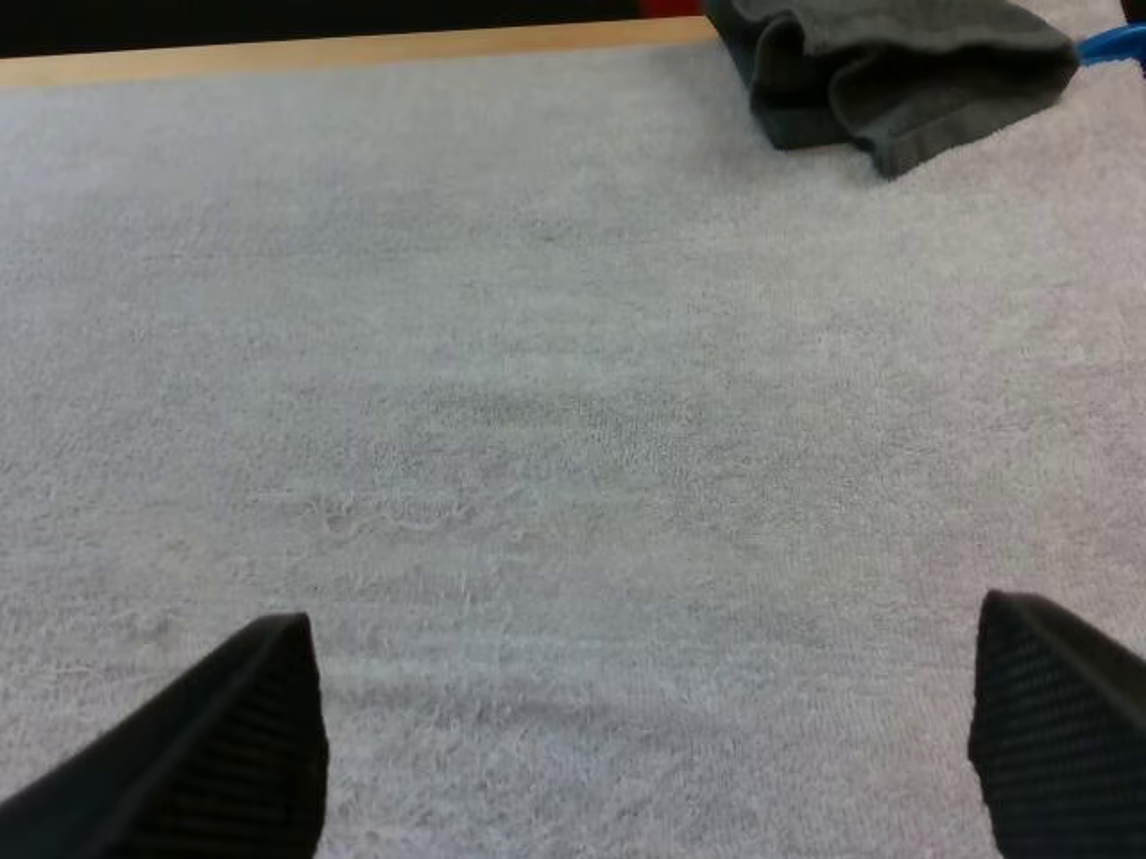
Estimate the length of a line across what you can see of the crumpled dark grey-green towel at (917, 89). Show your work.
Real size ≈ 16.2 cm
Edges: (749, 89), (1062, 89)
Apparent size = 1062 − 749 = 313 px
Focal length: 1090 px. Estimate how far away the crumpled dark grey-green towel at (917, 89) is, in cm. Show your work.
Distance from the camera = focal length × real size / apparent size = 1090 × 16.2 / 313 = 56.4 cm
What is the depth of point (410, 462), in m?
0.454
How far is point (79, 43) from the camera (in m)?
0.783
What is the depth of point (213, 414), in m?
0.493
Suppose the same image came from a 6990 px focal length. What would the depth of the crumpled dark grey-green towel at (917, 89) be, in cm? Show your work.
Distance from the camera = focal length × real size / apparent size = 6990 × 16.2 / 313 = 361.8 cm
